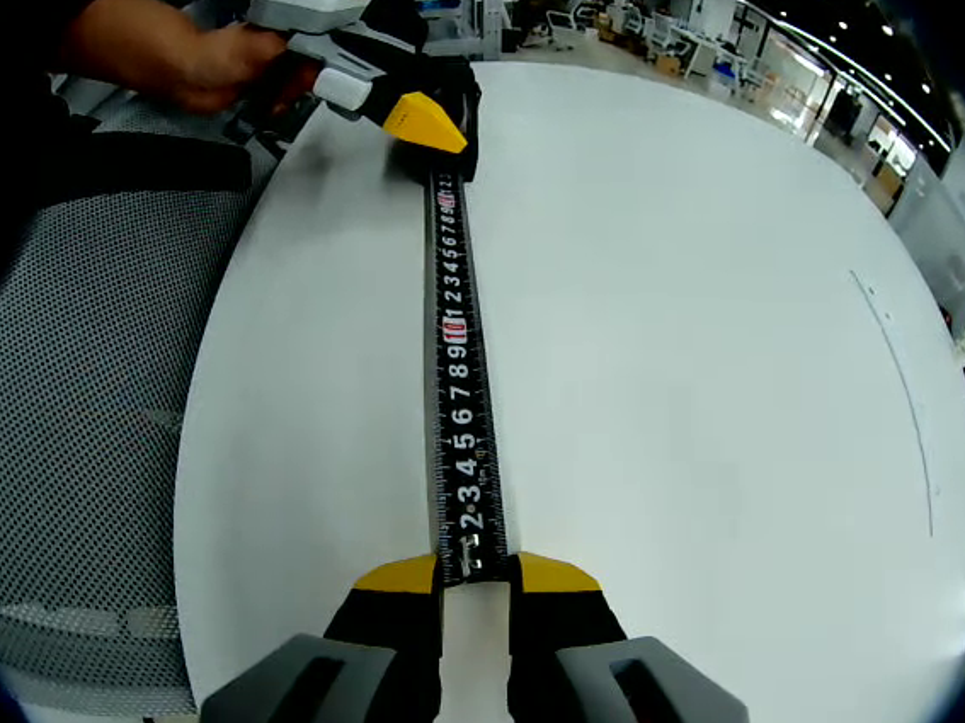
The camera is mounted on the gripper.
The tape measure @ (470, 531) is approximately 2.3 cm in width.
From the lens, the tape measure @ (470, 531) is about 11.2 cm away.
